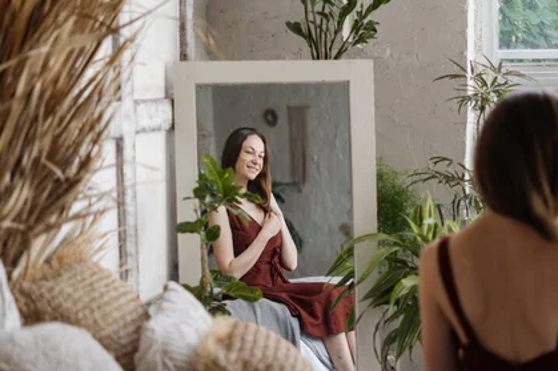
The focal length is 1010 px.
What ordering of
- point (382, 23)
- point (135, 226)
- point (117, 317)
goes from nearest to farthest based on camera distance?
point (117, 317) → point (135, 226) → point (382, 23)

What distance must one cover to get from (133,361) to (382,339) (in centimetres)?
199

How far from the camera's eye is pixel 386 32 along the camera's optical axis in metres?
4.10

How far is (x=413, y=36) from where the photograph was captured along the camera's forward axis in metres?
4.08

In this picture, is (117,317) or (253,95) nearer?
(117,317)

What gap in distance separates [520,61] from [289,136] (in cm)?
117

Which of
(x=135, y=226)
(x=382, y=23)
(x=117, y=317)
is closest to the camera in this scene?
(x=117, y=317)

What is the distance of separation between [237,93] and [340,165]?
18.4 inches

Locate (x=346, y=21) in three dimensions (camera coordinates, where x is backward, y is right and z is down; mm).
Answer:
(-3962, 267, -643)

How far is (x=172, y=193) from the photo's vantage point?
3.85 m

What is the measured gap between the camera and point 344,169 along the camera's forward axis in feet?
12.4

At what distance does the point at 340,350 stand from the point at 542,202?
195 centimetres

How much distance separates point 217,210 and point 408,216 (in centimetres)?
80

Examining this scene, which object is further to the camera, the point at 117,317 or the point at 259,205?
the point at 259,205

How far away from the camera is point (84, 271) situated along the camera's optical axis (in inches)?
89.4

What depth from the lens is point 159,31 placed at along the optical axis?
367 centimetres

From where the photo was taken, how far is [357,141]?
12.3ft

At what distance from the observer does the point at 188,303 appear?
237 centimetres

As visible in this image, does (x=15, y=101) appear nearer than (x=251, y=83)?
Yes

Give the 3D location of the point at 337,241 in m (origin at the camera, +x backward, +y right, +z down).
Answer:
(-3.79, 0.22, 0.21)

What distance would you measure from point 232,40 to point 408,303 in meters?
1.38

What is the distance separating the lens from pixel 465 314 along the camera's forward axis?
207 centimetres

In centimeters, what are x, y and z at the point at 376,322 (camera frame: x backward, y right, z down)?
(-379, 37, 52)
